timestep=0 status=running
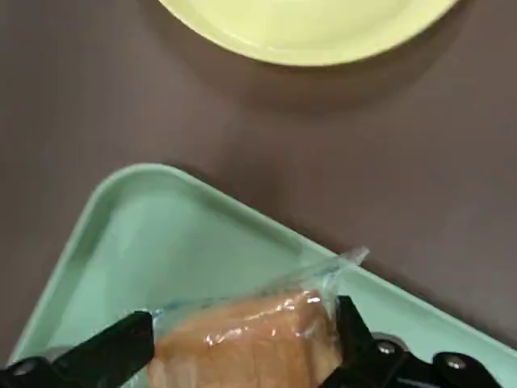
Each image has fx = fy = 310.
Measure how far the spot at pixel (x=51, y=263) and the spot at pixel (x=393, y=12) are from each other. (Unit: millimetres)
221 mm.

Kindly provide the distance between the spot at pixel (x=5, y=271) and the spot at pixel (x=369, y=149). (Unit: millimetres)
208 mm.

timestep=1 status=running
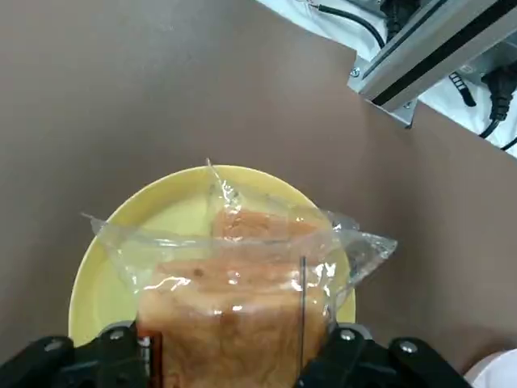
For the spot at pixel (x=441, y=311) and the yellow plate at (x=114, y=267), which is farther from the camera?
The spot at pixel (x=441, y=311).

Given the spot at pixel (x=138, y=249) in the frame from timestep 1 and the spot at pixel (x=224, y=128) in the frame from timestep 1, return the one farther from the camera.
The spot at pixel (x=224, y=128) in the frame from timestep 1.

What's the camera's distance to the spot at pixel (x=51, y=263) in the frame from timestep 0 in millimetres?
170 mm.

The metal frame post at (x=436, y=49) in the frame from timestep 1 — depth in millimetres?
214 mm.

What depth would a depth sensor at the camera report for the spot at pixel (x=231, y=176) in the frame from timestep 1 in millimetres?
223 mm.

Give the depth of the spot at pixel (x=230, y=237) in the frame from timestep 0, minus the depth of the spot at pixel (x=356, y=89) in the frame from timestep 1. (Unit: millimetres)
-120 mm.

